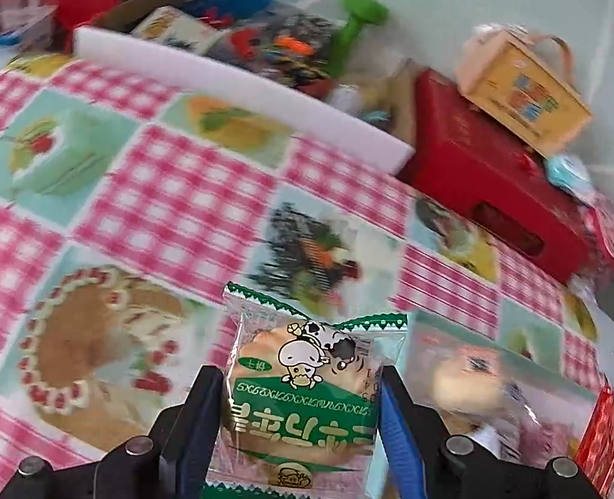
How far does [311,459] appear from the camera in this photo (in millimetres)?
95

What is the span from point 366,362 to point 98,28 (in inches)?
19.16

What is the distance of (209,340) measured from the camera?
230mm

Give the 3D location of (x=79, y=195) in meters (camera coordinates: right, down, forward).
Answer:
(-0.172, -0.045, 0.246)

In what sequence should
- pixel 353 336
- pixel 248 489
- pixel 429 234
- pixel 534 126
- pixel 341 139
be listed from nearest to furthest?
pixel 248 489 < pixel 353 336 < pixel 429 234 < pixel 341 139 < pixel 534 126

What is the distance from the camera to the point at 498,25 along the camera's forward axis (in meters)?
0.454

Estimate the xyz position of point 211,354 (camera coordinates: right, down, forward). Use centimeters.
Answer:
(-6.1, 6.6, 22.5)

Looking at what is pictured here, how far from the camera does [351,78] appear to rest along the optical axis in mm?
494

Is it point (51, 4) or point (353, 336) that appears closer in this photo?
point (353, 336)

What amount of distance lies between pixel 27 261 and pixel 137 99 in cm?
18.0

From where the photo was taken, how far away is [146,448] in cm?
6.9

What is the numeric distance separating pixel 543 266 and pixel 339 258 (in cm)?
39.7

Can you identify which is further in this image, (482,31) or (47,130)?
(482,31)

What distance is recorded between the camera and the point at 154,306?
228mm

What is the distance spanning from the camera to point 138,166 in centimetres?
27.4

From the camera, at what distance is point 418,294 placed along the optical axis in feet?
1.040

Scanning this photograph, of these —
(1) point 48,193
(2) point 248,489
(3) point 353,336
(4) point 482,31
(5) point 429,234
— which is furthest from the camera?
(4) point 482,31

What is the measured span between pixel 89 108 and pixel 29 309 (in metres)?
0.190

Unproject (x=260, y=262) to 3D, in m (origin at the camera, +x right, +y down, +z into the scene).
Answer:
(-0.034, 0.010, 0.278)

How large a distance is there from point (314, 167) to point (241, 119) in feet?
0.277

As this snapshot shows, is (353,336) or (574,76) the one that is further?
(574,76)

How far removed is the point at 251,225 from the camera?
0.289 m

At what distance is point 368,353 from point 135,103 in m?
0.307
